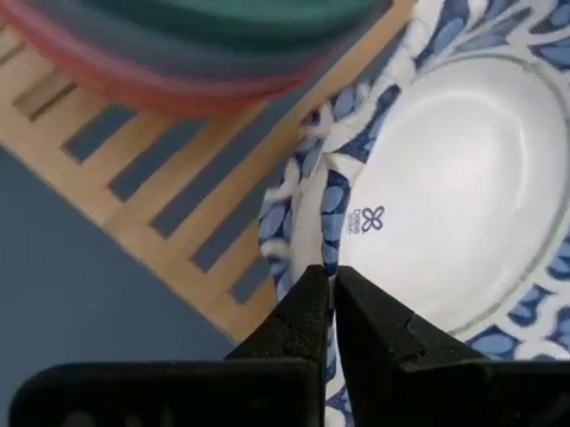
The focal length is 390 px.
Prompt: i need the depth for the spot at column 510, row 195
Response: 18.3 centimetres

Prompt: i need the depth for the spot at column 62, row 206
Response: 33.6 centimetres

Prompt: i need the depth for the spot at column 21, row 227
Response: 32.1 centimetres

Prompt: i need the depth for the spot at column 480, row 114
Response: 16.8 centimetres

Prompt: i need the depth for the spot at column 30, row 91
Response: 18.8 centimetres

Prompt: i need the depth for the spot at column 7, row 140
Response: 18.1 centimetres

